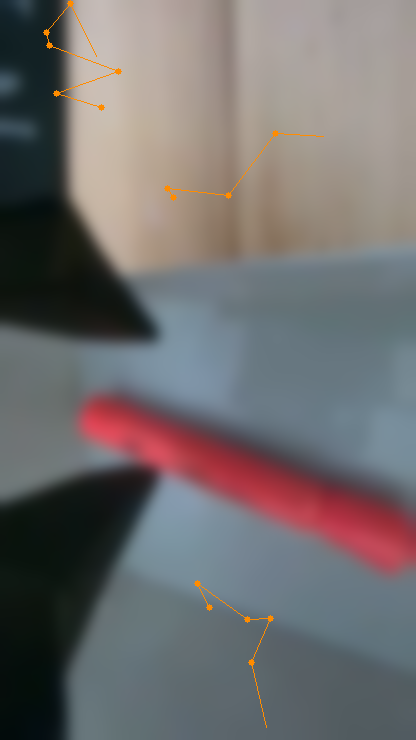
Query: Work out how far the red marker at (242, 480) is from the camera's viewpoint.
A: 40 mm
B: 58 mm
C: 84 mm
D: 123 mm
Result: D: 123 mm
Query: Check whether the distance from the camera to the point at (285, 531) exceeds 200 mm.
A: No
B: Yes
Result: A: No
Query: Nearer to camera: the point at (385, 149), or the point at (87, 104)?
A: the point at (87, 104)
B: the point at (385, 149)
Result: B: the point at (385, 149)
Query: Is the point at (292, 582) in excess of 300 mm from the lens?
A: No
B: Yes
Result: A: No
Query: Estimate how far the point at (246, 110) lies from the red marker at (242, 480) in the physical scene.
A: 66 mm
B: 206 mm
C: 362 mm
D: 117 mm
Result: D: 117 mm
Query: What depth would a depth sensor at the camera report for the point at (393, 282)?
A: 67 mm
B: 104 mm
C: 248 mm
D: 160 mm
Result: B: 104 mm
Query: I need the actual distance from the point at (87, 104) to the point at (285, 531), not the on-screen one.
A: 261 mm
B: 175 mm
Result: B: 175 mm
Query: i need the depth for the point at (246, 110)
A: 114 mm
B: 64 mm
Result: A: 114 mm
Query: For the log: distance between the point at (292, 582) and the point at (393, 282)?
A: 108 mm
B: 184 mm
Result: A: 108 mm
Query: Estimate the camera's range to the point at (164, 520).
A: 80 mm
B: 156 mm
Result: B: 156 mm
